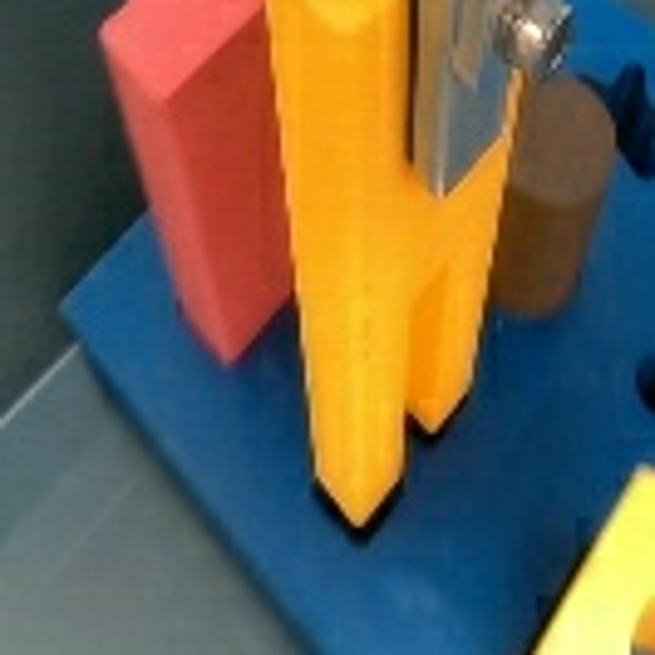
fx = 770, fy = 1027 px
Question: Assess if the point at x=145, y=494 is at a larger distance from the camera than the point at x=307, y=598.
1. No
2. Yes
Answer: 2

Question: From where this photo was taken, how far away is the point at x=573, y=125?
1. 22.9 centimetres
2. 49.7 centimetres
Answer: 1

Question: Tell me how far into the scene the point at x=120, y=91 sits, measured from the camera.
1. 19.0 centimetres
2. 9.8 centimetres
Answer: 1

Question: which is nearer, the point at x=110, y=430 or the point at x=366, y=366
1. the point at x=110, y=430
2. the point at x=366, y=366
Answer: 2

Question: Checking: how far is the point at x=401, y=613 from my camera right now?
1. 44.0 centimetres
2. 22.9 centimetres
3. 84.4 centimetres
4. 12.0 centimetres
Answer: 2

Question: How far is the point at x=307, y=598 from the point at x=401, y=613?
1. 2.8 centimetres
2. 6.0 centimetres
Answer: 1

Question: Estimate how far the point at x=573, y=125 lies from the point at x=120, y=91 in the physical scene.
1. 13.3 centimetres
2. 19.7 centimetres
Answer: 1

